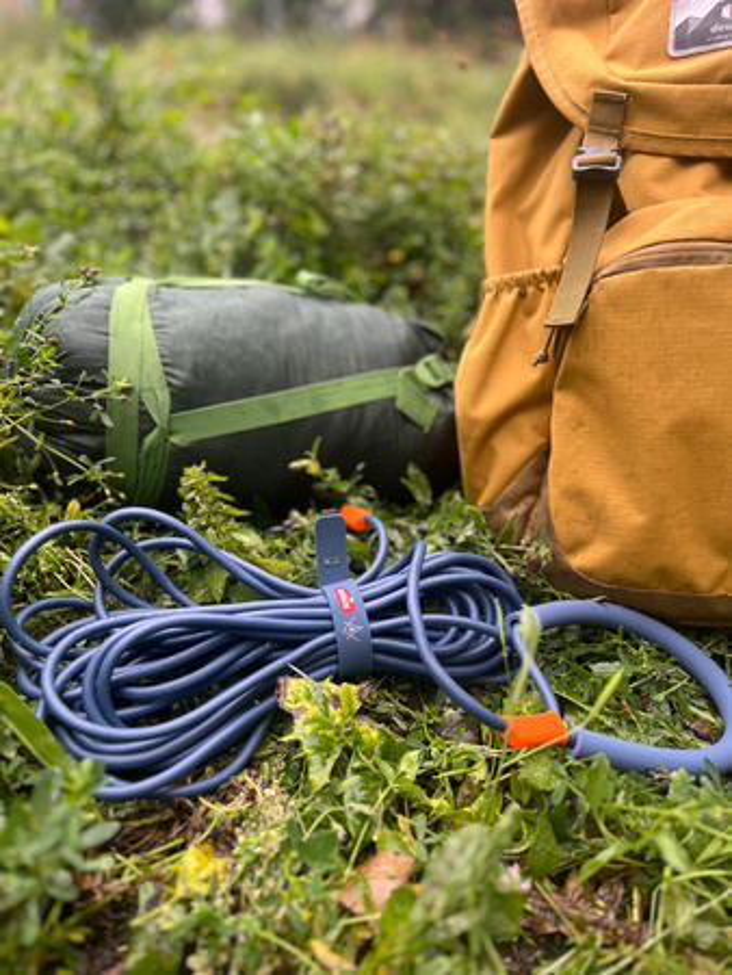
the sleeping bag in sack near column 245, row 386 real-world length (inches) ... 13.6
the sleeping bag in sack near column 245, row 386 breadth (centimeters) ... 17.0
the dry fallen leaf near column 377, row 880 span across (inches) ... 1.0
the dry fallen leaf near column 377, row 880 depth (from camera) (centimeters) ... 67.2
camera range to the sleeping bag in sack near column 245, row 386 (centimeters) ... 89.5
